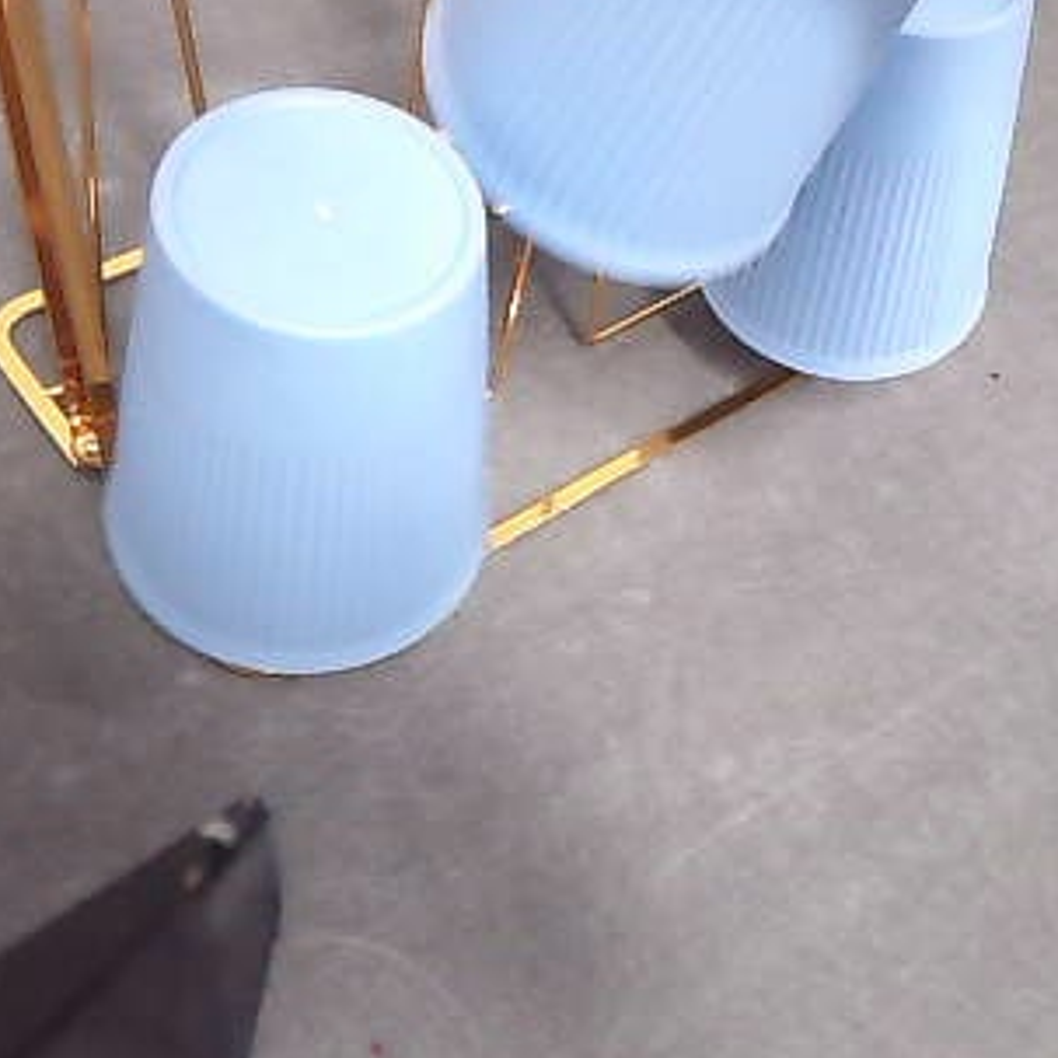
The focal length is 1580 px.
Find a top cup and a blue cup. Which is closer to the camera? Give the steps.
Top cup: at (647, 64), depth ≈ 27.2 cm
Blue cup: at (298, 490), depth ≈ 30.0 cm
Comparison: 27.2 < 30.0
Answer: top cup
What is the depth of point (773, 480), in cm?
45.2
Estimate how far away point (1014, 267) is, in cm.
52.0
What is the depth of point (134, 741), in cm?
37.1
